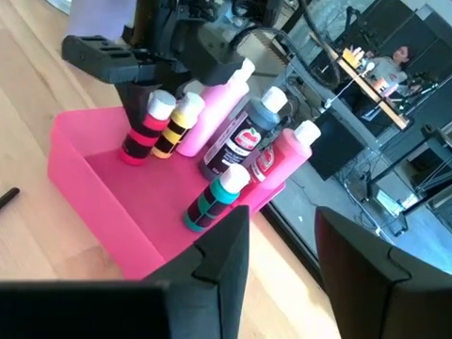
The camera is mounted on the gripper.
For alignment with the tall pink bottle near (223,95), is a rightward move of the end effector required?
No.

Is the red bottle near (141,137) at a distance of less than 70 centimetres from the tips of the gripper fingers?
Yes.

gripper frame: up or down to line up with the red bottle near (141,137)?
down

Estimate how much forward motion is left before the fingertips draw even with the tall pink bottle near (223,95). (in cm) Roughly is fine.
31

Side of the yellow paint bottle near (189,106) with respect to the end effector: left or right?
left

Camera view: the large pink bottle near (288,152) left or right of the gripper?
right

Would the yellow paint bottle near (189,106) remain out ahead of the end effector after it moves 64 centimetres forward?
No.

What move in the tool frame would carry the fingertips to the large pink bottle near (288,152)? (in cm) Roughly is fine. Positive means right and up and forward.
[3, -6, 28]

